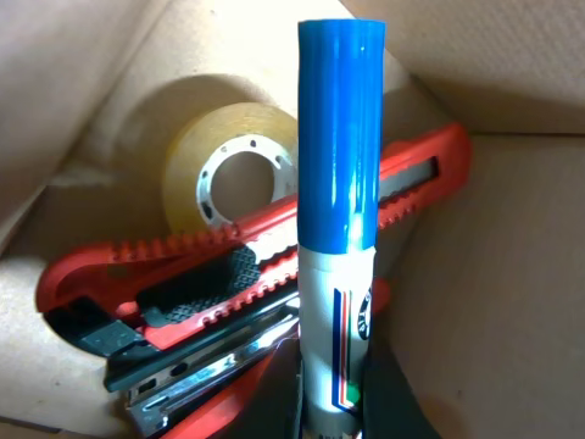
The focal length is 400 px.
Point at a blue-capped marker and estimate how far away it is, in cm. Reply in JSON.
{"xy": [341, 43], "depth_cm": 6.4}
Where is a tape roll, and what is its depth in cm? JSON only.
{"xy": [244, 128], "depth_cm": 12.7}
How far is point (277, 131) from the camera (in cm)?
13.1
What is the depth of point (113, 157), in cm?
12.5
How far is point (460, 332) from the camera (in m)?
0.140
